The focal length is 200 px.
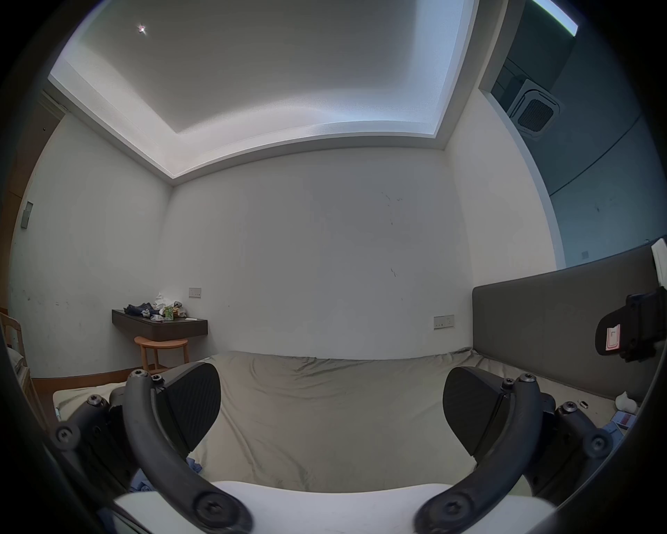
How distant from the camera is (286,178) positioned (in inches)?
66.57

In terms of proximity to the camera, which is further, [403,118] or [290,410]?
[403,118]

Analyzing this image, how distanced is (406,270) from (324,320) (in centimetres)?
72.1

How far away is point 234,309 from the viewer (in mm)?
1537

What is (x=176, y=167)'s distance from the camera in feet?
6.054

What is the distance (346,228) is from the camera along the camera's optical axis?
1.542 metres

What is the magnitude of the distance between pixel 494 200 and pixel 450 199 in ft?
1.680

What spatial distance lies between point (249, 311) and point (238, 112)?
6.314 feet

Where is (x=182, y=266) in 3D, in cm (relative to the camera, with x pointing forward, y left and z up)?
(168.0, 157.9, 1.3)

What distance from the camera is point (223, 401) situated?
631 mm

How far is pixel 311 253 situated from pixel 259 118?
152.1cm

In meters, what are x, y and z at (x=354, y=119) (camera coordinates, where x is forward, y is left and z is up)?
(1.638, -0.210, 1.504)

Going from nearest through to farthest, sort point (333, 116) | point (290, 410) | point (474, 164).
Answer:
point (290, 410)
point (474, 164)
point (333, 116)

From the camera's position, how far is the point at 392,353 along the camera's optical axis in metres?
1.342

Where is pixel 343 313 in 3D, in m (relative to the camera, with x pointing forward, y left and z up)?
(1.435, -0.068, -0.332)

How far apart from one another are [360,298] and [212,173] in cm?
211.1

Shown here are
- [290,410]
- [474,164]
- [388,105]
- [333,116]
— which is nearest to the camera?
[290,410]

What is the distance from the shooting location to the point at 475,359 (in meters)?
1.017

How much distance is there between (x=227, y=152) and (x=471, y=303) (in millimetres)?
2818

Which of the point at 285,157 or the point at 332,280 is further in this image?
the point at 285,157

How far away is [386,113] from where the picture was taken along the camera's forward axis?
5.051ft

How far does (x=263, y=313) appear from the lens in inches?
59.20

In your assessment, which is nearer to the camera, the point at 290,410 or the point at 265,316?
the point at 290,410
